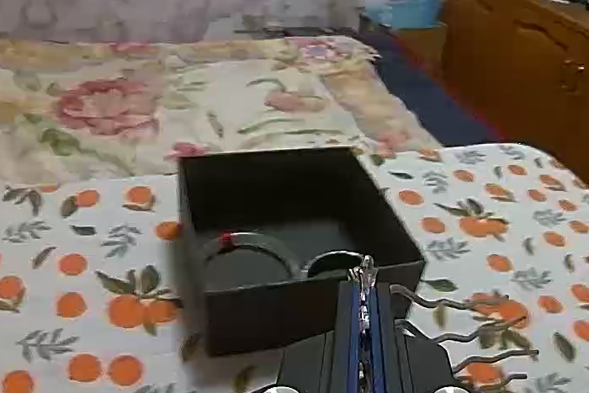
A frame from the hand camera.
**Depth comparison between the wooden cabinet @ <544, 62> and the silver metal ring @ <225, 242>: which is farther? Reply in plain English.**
The wooden cabinet is further away.

